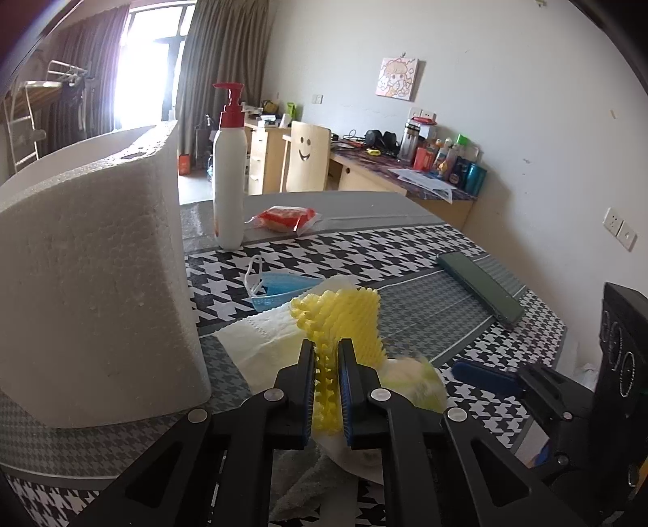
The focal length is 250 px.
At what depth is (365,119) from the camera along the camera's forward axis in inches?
56.33

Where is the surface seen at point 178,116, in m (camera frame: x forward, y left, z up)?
(2.332, 1.957, 2.197)

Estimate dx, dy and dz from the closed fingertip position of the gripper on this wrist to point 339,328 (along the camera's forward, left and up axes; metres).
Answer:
(0.005, -0.008, 0.009)

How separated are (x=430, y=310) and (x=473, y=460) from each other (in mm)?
245

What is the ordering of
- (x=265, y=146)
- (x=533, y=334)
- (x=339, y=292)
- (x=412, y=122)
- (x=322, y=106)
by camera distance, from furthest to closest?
(x=322, y=106) > (x=265, y=146) > (x=412, y=122) > (x=533, y=334) > (x=339, y=292)

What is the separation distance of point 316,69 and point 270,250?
7.685ft

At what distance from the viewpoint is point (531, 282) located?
0.845 meters

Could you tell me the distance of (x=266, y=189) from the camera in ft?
5.754

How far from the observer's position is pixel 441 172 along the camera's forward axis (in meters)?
0.983

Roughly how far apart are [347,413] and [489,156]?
1264mm

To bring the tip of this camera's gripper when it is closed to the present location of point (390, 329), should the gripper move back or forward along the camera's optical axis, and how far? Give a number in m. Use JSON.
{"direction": "forward", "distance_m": 0.109}

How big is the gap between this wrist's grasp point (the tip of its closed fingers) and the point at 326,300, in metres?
0.029

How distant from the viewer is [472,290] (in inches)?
12.18

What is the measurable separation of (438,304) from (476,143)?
1.096 metres

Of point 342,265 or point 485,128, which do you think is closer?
point 342,265

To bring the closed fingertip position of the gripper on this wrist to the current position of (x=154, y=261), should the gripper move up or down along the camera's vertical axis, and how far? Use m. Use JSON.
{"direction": "up", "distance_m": 0.042}

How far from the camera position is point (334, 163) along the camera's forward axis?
3.330 ft

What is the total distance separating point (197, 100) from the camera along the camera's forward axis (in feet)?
7.610

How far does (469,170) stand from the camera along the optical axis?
93.0 cm

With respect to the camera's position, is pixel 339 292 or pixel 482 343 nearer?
pixel 339 292

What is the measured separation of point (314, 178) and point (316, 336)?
3.537ft

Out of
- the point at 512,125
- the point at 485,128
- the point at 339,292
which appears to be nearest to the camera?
the point at 339,292

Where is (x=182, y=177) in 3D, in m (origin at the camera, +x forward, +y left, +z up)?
(2.510, 1.767, 1.296)

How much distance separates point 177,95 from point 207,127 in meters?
0.808

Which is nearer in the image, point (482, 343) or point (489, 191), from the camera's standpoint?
point (482, 343)

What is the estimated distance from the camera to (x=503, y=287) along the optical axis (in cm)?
35.8

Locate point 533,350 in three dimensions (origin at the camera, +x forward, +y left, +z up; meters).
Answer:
(0.248, -0.290, -0.094)
